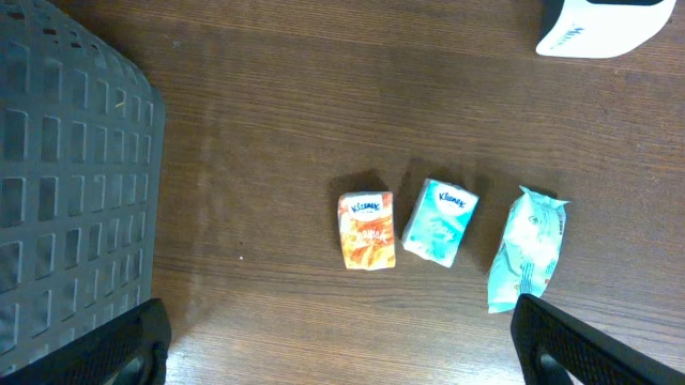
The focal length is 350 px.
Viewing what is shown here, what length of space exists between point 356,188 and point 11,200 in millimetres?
268

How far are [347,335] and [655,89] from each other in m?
0.411

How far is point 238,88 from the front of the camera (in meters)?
0.371

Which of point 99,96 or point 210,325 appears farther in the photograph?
point 210,325

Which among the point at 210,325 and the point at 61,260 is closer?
the point at 61,260

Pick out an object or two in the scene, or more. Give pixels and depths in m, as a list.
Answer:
- tissue packs [367, 231]: 0.346 m

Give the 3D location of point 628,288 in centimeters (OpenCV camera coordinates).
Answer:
(30.1, 10.0, 36.3)

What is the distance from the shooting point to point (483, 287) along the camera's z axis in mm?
370

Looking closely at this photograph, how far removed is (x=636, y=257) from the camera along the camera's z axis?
1.186 feet

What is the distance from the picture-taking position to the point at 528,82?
1.173 feet

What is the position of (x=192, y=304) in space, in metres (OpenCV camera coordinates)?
(-0.170, 0.124, 0.386)

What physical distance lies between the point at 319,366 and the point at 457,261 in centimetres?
19.1

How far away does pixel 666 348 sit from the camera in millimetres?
365

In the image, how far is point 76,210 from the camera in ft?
0.792

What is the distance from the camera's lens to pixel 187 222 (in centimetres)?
38.1

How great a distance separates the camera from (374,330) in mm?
378

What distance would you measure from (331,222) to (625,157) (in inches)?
12.37
